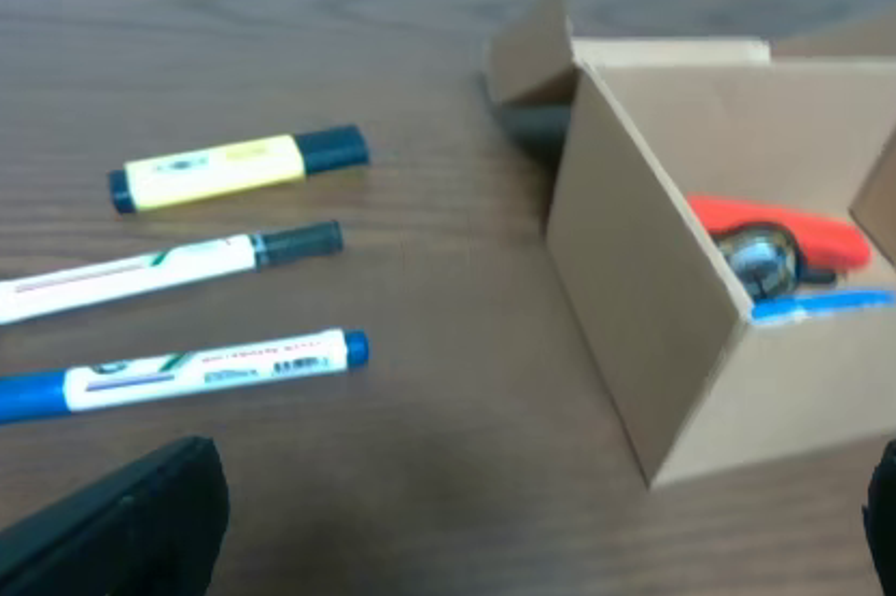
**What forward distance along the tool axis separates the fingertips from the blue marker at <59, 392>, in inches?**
Around 4.5 inches

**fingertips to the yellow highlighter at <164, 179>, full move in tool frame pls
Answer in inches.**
Left: 6.7 inches; down: 1.8 inches; forward: 8.7 inches

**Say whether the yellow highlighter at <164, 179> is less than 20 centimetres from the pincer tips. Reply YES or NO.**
NO

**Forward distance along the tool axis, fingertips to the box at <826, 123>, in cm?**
Around 26.4 centimetres

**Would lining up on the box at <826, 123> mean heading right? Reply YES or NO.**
YES

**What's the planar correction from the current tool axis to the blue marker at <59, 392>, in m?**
Left: 0.161 metres; down: 0.079 metres

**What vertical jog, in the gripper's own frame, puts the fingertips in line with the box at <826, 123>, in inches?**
Down: 1.3 inches

